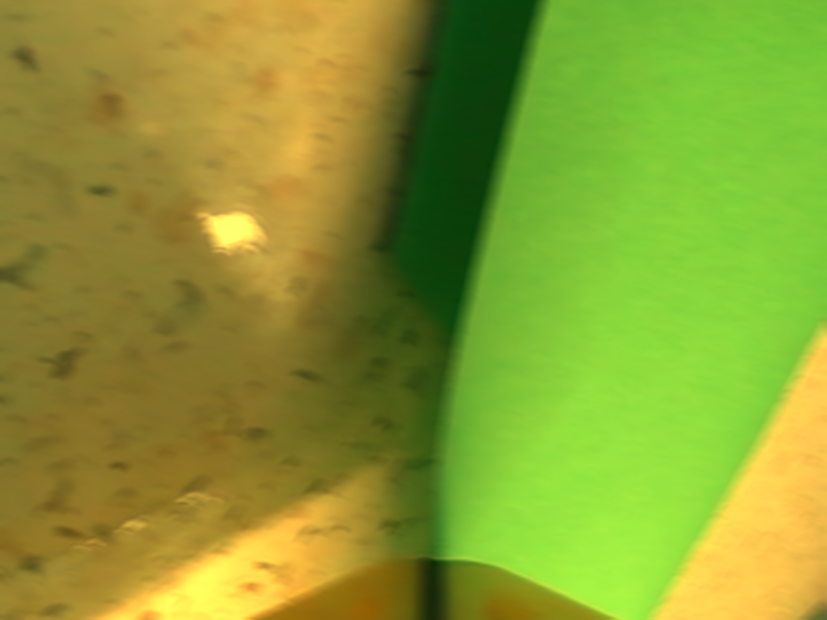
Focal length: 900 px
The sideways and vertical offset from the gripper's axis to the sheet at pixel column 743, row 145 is 4.1 cm right and 3.5 cm up.
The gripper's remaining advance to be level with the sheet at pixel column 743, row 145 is 4.7 cm.
